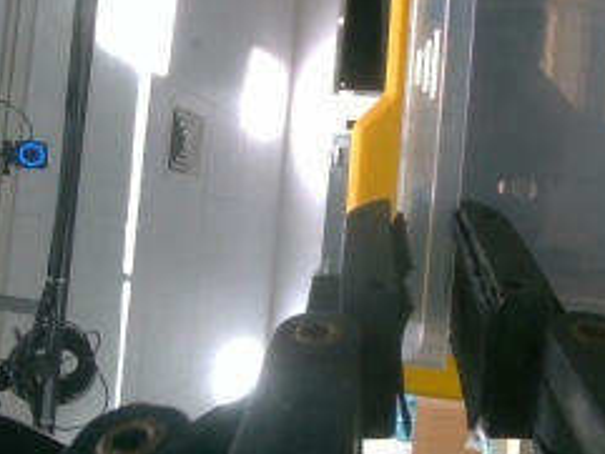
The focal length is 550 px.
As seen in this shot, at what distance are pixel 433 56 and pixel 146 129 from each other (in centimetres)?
291.6

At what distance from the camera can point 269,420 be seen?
58mm

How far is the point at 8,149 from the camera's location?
147.8 cm

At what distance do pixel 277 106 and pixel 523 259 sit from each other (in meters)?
3.774

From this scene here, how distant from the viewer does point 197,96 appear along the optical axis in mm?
3171

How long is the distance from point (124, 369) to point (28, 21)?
164.5cm

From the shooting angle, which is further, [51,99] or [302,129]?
[302,129]

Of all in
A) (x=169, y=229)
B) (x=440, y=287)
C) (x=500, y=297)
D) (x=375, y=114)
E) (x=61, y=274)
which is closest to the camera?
(x=500, y=297)

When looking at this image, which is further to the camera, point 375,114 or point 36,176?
point 36,176

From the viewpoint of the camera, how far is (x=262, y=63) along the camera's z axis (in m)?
3.702

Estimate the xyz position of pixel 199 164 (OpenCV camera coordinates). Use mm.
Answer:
(-583, -366, 3246)

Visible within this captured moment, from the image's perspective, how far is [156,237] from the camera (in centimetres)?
298.6

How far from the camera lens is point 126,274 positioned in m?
2.785

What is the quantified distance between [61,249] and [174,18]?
1739 mm

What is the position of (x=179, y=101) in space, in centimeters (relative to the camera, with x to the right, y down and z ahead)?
(-65.6, -68.5, 304.3)

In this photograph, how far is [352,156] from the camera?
5.21 inches

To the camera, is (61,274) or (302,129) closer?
(61,274)

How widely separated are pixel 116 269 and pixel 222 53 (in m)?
1.438

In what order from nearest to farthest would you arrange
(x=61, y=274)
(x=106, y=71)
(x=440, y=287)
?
(x=440, y=287) → (x=61, y=274) → (x=106, y=71)

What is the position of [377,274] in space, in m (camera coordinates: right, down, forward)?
(0.011, 0.007, 0.081)

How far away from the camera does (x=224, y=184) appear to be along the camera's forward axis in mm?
3466

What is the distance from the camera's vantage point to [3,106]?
2100 mm

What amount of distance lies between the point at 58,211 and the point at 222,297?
76.10 inches
